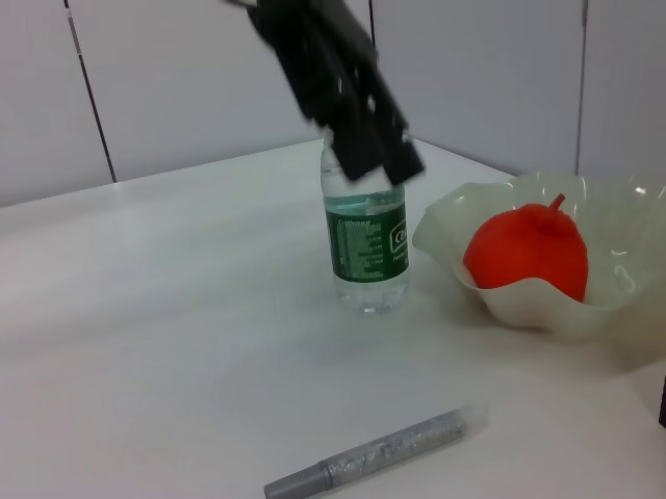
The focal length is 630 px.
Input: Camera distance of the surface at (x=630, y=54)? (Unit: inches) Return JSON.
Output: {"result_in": 21.6}
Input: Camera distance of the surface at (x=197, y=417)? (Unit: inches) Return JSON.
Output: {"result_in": 15.2}
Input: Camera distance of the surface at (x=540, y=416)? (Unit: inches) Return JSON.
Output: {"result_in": 14.1}
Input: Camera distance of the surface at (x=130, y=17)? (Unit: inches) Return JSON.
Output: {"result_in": 31.3}
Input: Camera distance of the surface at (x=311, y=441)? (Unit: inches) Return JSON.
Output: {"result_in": 14.1}
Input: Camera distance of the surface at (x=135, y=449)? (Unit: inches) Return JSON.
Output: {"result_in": 14.4}
